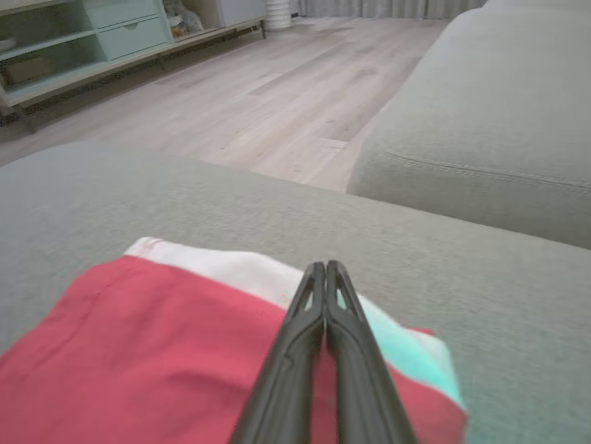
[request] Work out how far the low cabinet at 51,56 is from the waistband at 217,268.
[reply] 88.5 inches
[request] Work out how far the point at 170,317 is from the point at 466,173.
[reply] 13.2 inches
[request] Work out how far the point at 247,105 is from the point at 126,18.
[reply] 36.4 inches
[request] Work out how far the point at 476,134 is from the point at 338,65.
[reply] 68.6 inches
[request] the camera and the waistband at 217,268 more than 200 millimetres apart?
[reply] Nope
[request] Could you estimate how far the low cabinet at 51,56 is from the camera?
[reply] 68.8 inches
